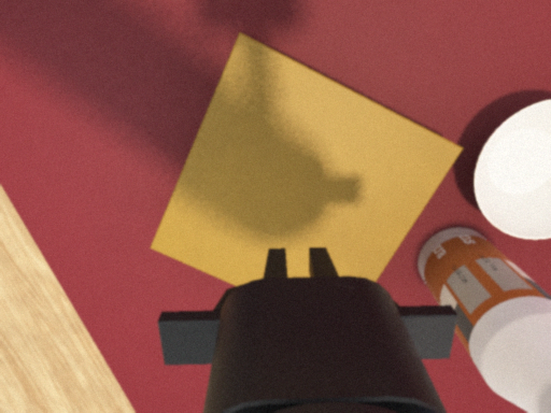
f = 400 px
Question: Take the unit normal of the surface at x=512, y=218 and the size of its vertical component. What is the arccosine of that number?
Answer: Approx. 56°.

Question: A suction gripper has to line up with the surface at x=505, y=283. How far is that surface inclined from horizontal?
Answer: Approx. 90°.

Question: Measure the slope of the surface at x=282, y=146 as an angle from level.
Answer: Approx. 0°.

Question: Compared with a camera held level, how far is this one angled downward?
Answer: Approx. 71°.

